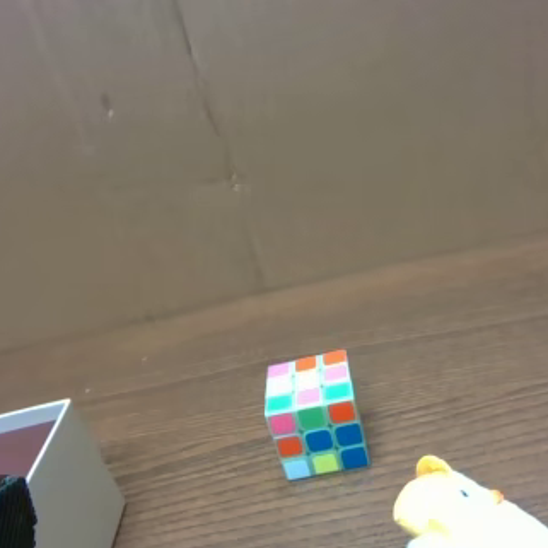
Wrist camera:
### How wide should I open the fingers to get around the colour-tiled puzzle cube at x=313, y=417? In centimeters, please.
It's about 5.5 cm across.

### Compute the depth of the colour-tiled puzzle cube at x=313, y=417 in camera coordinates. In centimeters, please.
It's 34.0 cm away.

